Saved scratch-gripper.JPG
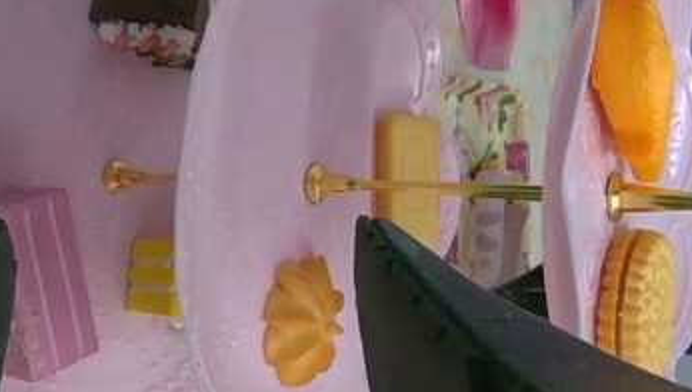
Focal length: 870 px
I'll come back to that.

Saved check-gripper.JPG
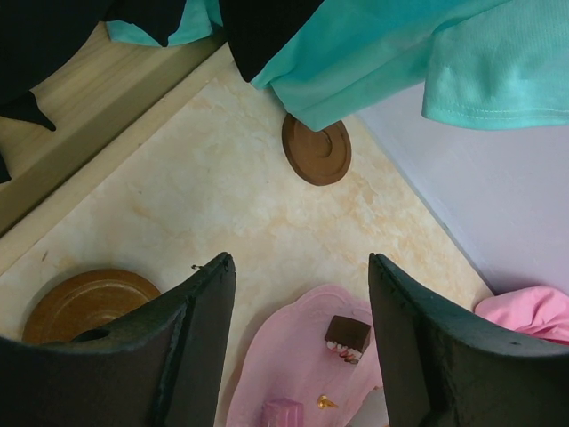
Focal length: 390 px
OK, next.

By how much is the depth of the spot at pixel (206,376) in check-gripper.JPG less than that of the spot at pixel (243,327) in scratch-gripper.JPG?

0.174m

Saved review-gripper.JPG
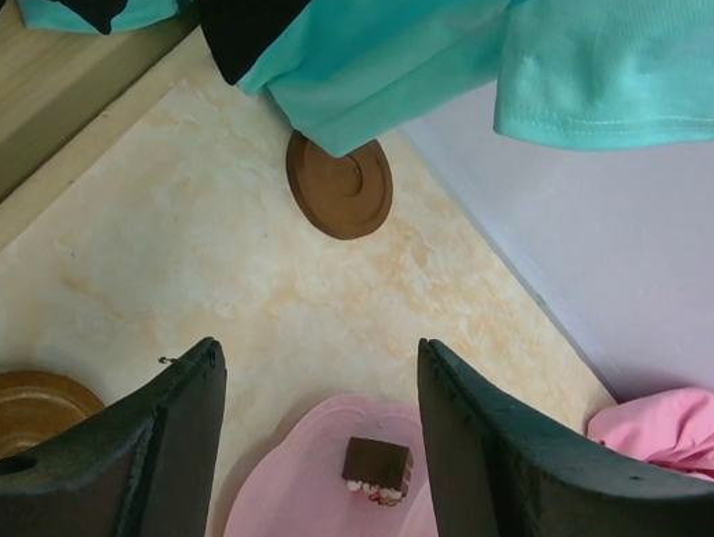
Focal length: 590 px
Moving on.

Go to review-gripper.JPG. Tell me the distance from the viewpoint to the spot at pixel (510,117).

0.278m

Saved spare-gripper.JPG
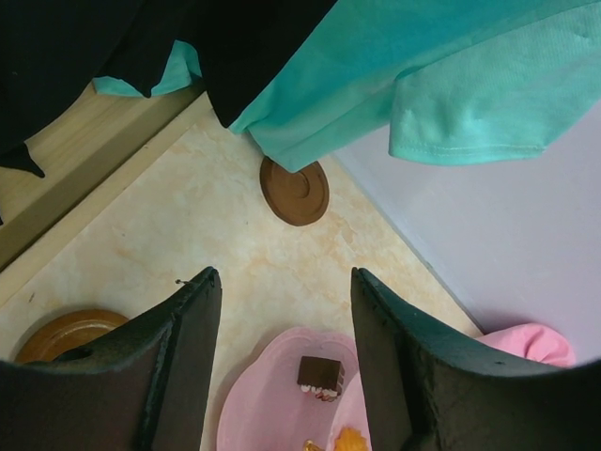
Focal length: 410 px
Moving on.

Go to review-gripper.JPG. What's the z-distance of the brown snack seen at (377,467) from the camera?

0.442m

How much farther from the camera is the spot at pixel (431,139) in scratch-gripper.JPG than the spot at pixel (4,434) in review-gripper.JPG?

0.081m

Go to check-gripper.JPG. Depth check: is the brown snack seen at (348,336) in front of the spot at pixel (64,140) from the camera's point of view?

no

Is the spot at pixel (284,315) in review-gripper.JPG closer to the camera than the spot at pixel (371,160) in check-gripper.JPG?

yes

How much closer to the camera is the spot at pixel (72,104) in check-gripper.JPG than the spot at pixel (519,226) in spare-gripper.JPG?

0.282m

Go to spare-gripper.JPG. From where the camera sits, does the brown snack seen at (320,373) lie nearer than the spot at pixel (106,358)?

no

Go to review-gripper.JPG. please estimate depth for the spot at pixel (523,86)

0.272m

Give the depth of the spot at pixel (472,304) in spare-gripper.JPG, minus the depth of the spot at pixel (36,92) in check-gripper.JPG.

0.446m

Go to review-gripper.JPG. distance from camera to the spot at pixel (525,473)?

0.073m

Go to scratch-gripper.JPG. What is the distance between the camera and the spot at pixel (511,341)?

0.096m

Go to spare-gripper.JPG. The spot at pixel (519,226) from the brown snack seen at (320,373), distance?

0.379m

